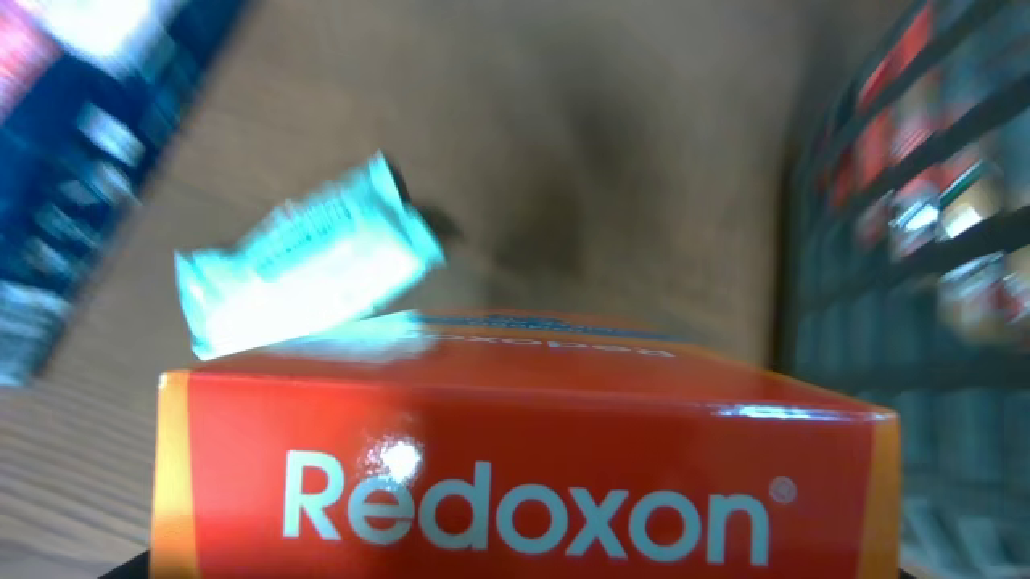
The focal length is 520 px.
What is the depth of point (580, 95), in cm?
30.7
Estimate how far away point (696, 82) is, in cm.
31.2
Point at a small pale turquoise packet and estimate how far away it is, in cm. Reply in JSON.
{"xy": [306, 256], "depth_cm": 24.0}
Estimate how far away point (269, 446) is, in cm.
5.0
